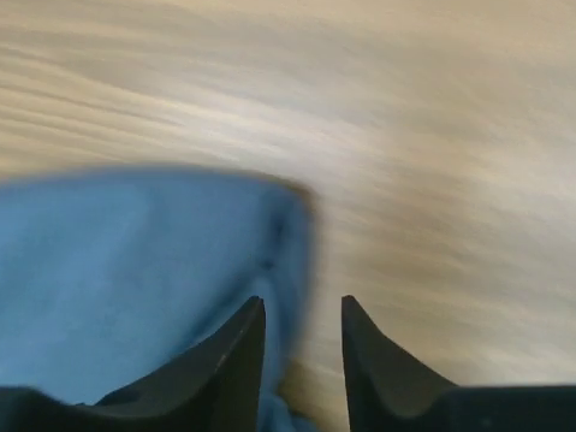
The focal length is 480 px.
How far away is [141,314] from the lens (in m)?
0.226

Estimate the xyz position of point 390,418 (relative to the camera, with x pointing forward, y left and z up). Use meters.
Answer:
(0.040, -0.009, -0.018)

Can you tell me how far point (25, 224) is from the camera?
0.807 feet

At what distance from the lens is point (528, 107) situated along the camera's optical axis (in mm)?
185

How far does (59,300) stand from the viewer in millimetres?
241

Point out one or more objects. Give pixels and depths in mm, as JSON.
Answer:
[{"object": "shirt", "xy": [112, 278], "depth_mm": 230}]

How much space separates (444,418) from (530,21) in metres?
0.194

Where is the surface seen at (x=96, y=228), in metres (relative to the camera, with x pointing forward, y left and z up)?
(0.232, 0.091, -0.006)

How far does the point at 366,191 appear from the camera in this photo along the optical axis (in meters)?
0.208

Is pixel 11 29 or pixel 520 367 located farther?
pixel 11 29

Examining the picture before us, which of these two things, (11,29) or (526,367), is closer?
(526,367)

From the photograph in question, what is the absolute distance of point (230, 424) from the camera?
8.6 centimetres

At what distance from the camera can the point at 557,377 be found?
192mm

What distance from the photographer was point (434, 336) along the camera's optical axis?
20.6 centimetres

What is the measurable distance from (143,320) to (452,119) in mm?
166

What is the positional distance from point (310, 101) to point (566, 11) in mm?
106

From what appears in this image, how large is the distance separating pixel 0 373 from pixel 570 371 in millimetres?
285

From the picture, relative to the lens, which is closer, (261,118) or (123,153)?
(261,118)
